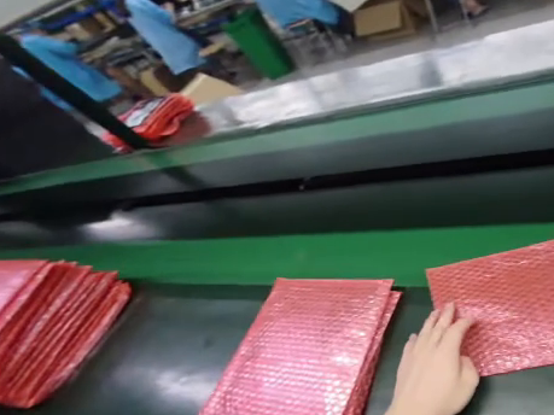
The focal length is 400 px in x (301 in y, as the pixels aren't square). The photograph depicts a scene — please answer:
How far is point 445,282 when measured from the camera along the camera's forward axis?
44.9cm

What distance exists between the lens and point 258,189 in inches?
56.93

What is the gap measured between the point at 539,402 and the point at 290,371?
0.279 metres

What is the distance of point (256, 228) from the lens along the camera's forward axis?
1845 millimetres

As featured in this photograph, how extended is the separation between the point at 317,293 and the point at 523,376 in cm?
28.9

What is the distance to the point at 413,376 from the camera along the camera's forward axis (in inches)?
13.12

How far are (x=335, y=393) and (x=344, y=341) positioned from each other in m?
0.076

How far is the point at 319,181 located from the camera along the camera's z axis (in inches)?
48.83

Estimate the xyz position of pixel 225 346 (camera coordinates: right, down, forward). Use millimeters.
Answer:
(-83, 273, 633)

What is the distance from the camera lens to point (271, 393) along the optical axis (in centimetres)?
43.8

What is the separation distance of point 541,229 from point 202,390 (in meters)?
1.713

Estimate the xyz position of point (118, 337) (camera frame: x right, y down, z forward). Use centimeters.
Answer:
(-26.7, 30.0, 79.4)

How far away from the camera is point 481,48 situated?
0.982 meters

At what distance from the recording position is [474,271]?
43.8cm

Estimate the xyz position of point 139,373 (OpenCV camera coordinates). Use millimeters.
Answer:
(-210, 338, 678)

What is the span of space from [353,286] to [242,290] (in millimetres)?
311

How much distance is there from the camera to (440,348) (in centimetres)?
34.4
